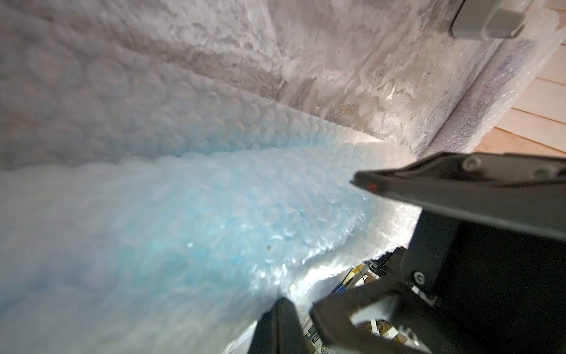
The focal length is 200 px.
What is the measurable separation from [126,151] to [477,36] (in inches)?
11.24

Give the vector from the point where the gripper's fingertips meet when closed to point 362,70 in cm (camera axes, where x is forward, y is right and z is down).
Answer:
(4.0, 5.8, -12.1)

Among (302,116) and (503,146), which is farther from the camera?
(503,146)

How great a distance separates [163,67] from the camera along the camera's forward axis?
0.217 ft

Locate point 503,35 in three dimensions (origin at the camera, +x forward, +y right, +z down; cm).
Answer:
(17.5, 20.0, -12.0)

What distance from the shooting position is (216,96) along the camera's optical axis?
0.082 meters

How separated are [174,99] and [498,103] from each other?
0.527 m

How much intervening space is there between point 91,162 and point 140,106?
0.024 meters

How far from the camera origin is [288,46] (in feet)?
0.298

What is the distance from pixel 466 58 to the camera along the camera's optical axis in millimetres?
265

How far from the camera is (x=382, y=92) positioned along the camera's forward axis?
170 millimetres

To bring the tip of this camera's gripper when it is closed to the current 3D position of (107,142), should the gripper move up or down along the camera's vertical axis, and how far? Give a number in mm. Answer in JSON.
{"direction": "up", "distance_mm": 63}

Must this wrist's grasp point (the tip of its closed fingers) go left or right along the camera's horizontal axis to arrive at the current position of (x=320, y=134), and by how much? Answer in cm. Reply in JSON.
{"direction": "right", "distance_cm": 3.0}

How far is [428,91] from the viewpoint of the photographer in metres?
0.241

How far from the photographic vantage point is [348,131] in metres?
0.163

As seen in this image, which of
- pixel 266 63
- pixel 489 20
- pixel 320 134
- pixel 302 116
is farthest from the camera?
pixel 489 20

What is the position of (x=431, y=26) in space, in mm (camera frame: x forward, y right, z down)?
(161, 125, -118)

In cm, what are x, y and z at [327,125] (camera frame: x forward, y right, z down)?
(13.7, 3.4, -3.6)

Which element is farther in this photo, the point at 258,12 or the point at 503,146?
the point at 503,146

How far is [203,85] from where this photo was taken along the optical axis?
0.077 m

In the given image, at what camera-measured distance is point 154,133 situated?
0.075m

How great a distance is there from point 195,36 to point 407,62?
0.588ft

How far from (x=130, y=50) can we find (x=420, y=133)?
396mm

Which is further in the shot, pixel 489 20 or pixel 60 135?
pixel 489 20

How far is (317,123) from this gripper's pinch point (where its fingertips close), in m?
0.095

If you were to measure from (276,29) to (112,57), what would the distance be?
6.0cm

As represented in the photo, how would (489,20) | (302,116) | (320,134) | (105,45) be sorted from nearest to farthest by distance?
(105,45) < (302,116) < (320,134) < (489,20)
